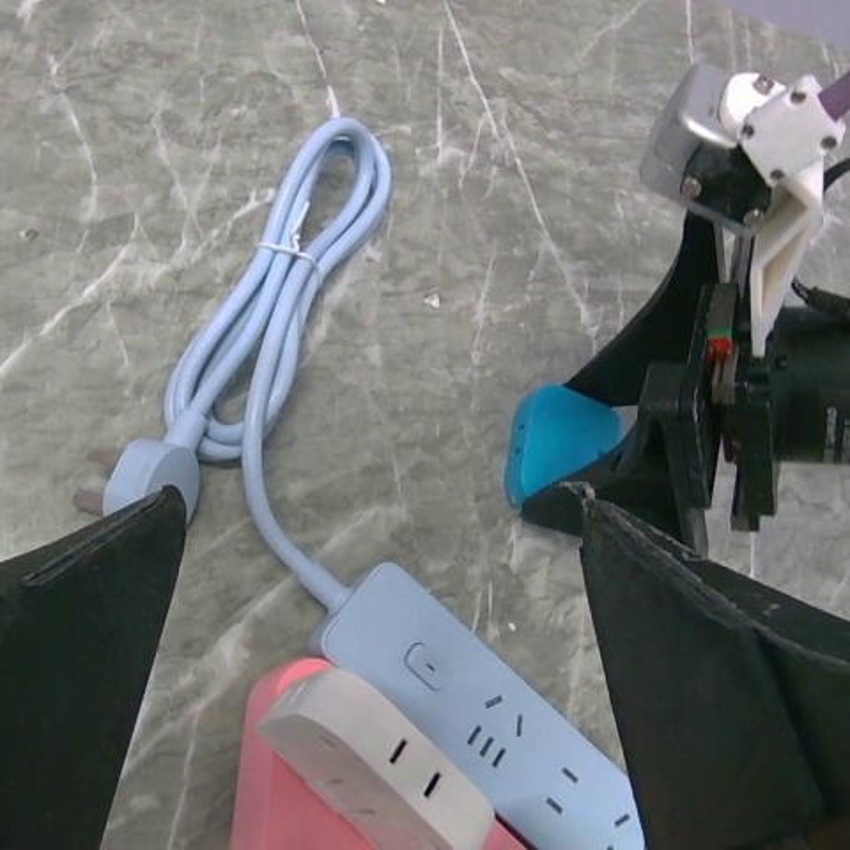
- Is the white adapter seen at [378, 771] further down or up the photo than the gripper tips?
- down
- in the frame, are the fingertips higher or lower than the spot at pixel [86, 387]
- lower
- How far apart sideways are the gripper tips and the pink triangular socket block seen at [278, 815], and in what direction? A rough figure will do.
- 33 mm to the left
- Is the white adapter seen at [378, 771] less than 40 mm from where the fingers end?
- no
